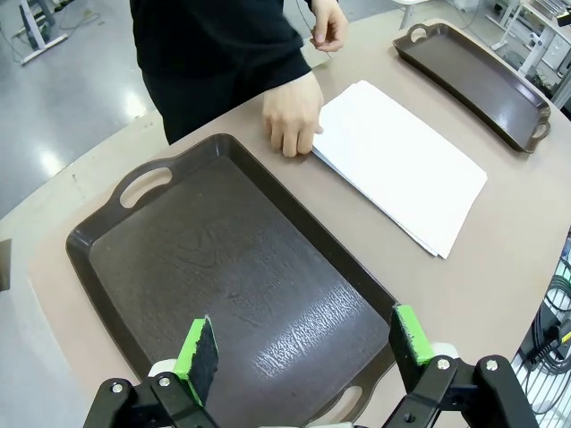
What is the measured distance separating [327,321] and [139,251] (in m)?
0.257

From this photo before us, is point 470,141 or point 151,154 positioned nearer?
point 470,141

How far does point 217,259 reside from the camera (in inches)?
15.73

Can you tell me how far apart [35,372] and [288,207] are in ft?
4.581

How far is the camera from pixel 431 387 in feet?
0.263

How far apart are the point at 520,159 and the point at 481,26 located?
9.366ft

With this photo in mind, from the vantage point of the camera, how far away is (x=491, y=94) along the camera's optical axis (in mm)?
614

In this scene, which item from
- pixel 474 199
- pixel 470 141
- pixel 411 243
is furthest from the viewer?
pixel 470 141

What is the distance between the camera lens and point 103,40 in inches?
75.84

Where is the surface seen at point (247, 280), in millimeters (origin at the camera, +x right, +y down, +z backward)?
(-47, 82, -390)

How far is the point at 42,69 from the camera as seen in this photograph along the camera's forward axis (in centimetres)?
178.8

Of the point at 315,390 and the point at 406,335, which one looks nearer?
the point at 406,335

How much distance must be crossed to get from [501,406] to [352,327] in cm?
31.6

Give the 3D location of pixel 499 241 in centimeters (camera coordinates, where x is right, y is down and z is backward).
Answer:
(34.9, 4.3, -44.5)

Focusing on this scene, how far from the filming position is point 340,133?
1.683 ft

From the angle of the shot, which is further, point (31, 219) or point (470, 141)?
point (31, 219)

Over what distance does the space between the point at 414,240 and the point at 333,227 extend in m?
0.120

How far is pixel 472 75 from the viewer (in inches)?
25.12

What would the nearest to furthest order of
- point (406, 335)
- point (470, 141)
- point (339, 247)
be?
1. point (406, 335)
2. point (339, 247)
3. point (470, 141)

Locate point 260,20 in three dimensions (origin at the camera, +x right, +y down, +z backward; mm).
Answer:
(-32, -257, -376)

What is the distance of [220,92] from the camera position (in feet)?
2.094

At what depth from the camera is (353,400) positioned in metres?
0.323

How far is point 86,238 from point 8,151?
1.832 meters
